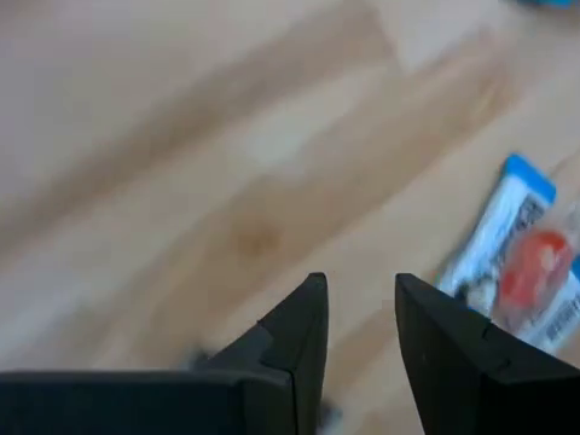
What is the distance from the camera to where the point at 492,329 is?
0.223 ft

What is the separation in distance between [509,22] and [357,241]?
12.9 cm

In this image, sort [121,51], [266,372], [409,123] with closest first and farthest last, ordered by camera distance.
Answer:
[266,372], [121,51], [409,123]

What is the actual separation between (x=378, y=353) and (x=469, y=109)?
0.422ft

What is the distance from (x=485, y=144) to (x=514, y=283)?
0.074 m

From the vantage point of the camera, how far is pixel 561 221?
0.669ft

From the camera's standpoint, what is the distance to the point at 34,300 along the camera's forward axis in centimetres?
15.8

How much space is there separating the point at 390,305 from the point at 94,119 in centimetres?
15.1

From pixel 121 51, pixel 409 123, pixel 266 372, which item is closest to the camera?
pixel 266 372

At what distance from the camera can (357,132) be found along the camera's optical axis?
6.81 inches

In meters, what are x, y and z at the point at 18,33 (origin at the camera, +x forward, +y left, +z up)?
(0.143, 0.092, 0.063)

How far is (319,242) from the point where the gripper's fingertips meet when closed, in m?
0.071

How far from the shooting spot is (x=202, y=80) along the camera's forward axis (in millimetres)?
157

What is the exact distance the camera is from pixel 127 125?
155 millimetres

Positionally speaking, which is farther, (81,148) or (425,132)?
(425,132)

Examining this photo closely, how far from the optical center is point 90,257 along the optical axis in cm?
16.0

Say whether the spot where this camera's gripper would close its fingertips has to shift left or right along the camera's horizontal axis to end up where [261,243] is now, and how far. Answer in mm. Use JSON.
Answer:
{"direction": "left", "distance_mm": 33}

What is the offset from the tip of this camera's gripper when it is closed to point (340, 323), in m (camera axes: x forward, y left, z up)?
(0.079, -0.004, -0.031)

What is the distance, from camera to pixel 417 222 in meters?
0.186

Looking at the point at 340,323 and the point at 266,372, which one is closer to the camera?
the point at 266,372

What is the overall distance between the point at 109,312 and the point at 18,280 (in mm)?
34

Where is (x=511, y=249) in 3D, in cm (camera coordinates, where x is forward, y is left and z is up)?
(19.0, -11.3, -1.6)

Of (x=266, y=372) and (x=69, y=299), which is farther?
(x=69, y=299)

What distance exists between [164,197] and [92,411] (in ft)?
0.429

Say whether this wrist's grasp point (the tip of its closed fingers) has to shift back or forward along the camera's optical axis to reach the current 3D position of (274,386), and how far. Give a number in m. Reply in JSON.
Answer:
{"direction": "back", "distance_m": 0.062}

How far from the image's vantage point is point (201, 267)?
169 mm

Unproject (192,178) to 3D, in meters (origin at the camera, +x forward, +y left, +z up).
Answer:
(0.163, 0.039, 0.016)
